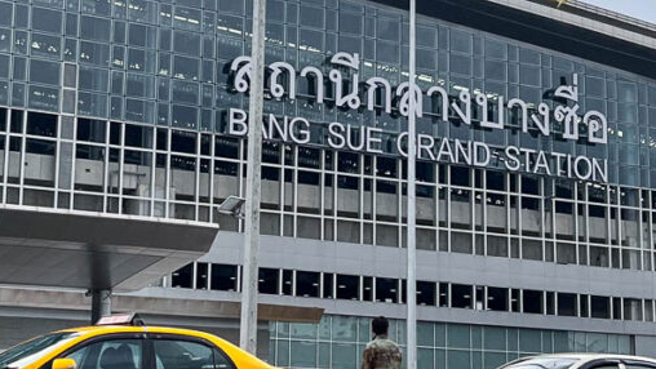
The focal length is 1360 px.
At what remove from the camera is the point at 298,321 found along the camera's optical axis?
1951 inches

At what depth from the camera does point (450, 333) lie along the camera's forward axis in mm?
54289

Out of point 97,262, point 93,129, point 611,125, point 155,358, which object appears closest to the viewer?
point 155,358

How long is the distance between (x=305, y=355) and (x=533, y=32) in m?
16.9

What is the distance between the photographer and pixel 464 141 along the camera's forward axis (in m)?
54.5

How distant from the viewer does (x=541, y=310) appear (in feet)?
187

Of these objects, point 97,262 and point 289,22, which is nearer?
point 97,262

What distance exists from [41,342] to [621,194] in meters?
49.1

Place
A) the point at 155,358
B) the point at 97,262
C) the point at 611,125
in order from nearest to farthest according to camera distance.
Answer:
1. the point at 155,358
2. the point at 97,262
3. the point at 611,125

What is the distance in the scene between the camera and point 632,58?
5877 centimetres

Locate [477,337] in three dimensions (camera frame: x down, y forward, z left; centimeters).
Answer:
(613, 5504, -597)

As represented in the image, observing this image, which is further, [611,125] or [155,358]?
[611,125]

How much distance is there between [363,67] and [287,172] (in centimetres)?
524

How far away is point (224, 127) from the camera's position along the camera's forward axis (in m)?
49.6

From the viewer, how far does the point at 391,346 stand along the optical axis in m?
14.6

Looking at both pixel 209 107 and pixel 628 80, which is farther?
pixel 628 80

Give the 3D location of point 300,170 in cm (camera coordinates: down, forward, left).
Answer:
(-52, 5159, 106)

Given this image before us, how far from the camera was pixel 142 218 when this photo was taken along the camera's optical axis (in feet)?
98.0

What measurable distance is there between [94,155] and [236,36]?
7270 mm

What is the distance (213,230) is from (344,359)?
2171 cm

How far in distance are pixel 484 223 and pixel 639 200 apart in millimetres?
8151

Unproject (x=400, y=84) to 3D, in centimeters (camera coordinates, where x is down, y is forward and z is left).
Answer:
(-394, 5344, -287)

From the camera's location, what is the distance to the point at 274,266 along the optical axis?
1994 inches
